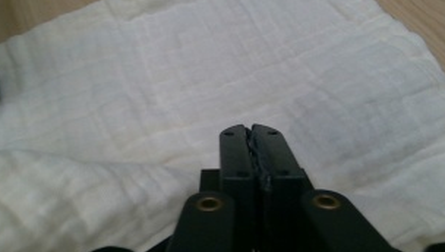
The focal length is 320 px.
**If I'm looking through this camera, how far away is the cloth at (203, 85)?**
16.1cm

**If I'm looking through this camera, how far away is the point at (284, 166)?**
7.8cm

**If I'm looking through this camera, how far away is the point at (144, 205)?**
11.1cm

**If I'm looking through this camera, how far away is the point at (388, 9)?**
17.8cm

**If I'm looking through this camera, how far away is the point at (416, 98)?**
15.3cm

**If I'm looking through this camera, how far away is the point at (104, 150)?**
14.7cm

